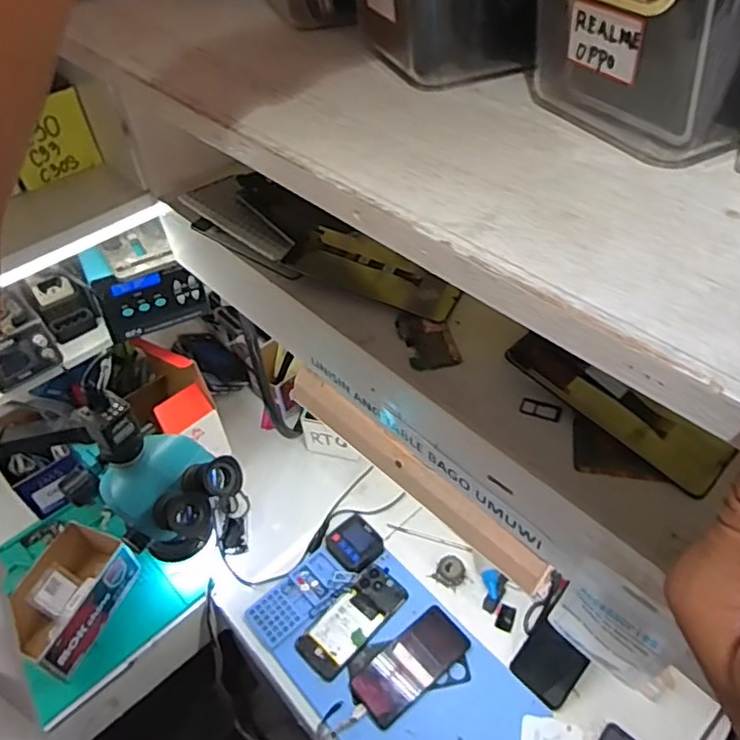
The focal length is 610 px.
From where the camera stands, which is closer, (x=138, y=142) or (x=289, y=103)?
(x=289, y=103)

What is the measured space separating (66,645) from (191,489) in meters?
0.313

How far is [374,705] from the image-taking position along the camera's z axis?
2.617ft

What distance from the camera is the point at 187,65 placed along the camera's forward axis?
0.367 m

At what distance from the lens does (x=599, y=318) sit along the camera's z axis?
7.83 inches

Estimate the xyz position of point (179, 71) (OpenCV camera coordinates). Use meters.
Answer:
(-0.112, -0.176, 0.360)

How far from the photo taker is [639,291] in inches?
8.16

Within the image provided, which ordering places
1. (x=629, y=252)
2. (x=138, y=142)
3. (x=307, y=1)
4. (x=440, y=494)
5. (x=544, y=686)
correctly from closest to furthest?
(x=629, y=252) → (x=307, y=1) → (x=440, y=494) → (x=138, y=142) → (x=544, y=686)

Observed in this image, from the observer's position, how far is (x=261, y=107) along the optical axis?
0.324 metres

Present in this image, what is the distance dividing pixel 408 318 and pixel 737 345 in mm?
350

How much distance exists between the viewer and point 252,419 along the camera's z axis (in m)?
1.141

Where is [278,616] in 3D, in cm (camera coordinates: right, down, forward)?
(-13.2, 35.5, 88.0)

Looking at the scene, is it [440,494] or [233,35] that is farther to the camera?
[440,494]

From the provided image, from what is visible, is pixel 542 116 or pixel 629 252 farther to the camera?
pixel 542 116

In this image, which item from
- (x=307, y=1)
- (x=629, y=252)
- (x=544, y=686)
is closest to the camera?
(x=629, y=252)

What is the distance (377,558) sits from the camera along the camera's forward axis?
93.5 cm

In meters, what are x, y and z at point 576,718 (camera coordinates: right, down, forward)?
(0.263, 0.445, 0.779)

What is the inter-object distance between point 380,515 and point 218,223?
559mm

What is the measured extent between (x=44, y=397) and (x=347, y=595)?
0.627 meters

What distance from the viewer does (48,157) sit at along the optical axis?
70.8cm

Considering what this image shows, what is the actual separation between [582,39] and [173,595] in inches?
35.37

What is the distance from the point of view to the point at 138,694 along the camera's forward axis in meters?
0.915

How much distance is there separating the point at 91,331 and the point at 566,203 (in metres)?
0.829
